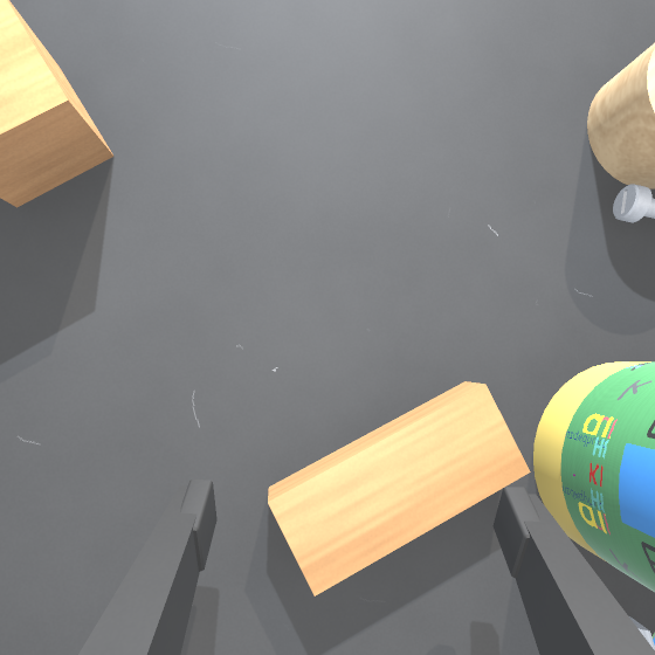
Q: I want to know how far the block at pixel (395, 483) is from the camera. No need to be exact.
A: 5 in or so.
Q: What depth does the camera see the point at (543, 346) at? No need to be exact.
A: Its depth is about 6 in.
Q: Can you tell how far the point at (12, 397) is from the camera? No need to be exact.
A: Roughly 5 in from the viewpoint.
